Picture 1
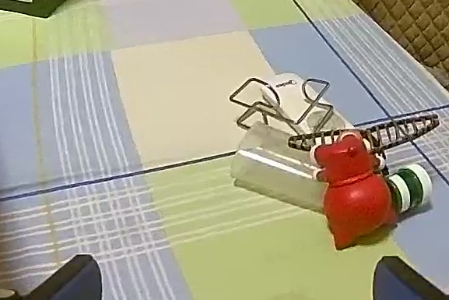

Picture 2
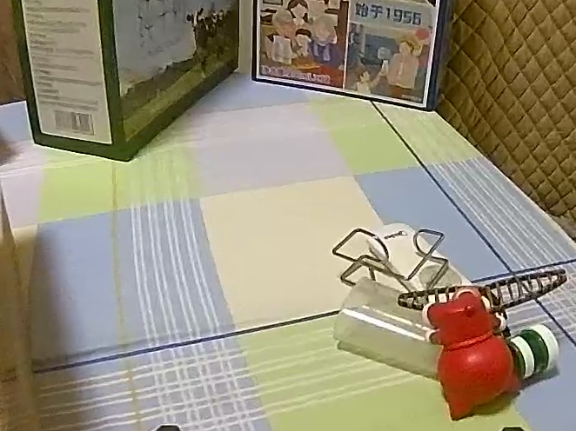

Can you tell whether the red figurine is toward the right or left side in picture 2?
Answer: Right
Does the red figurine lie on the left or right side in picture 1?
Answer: Right
